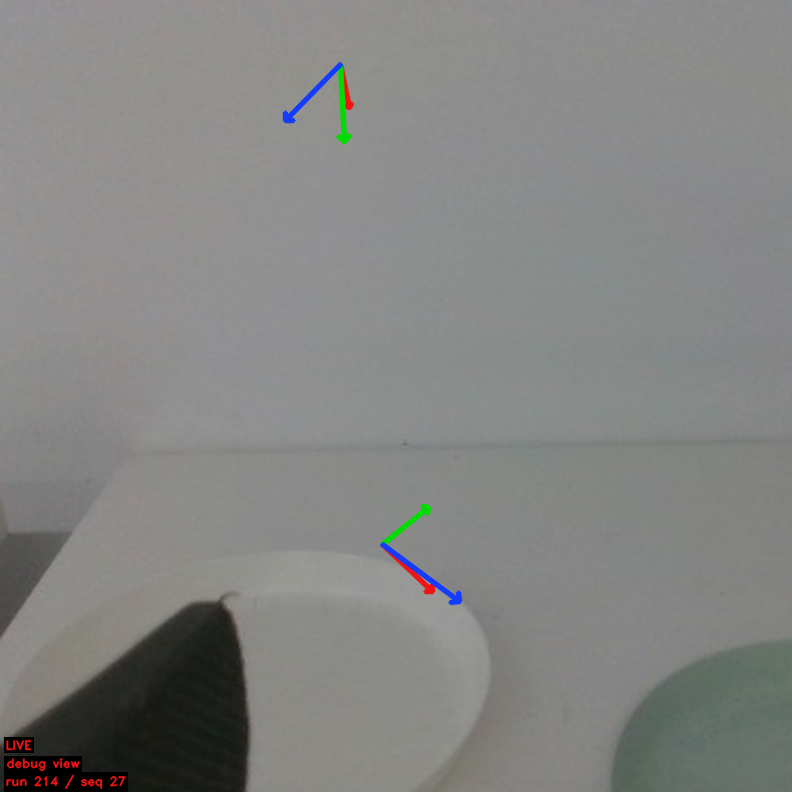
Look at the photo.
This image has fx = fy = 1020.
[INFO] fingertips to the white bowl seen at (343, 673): 0.353 metres
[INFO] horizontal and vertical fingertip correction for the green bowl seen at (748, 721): Right 0.090 metres, then down 0.201 metres
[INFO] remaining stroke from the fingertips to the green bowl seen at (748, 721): 0.248 metres
